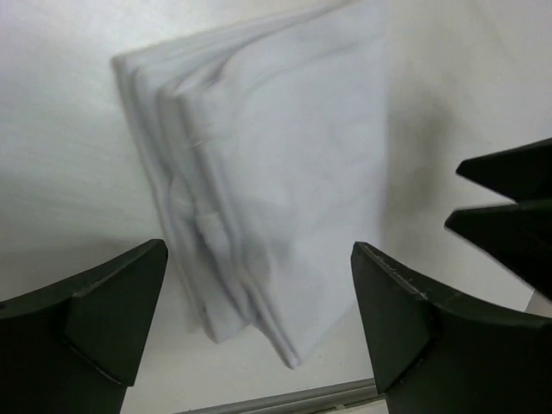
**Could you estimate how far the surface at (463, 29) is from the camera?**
Estimated at 293 millimetres.

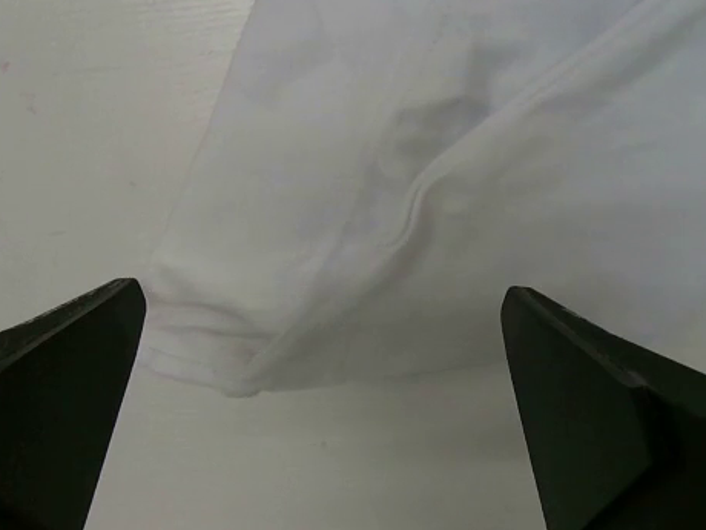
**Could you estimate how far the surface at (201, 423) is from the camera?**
Estimated at 299 millimetres.

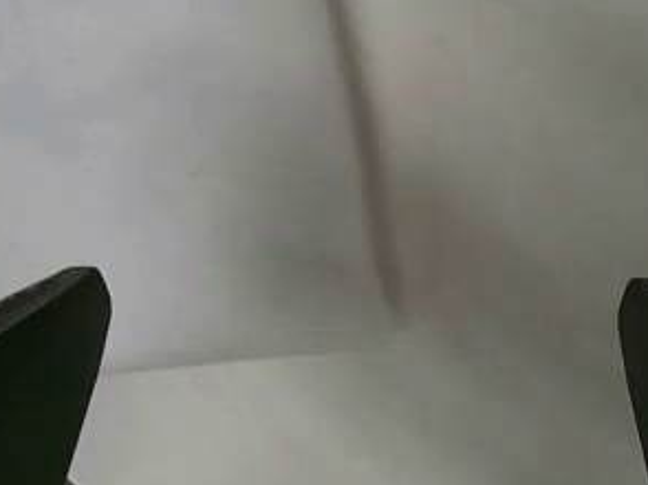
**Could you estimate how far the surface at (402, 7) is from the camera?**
Estimated at 185 millimetres.

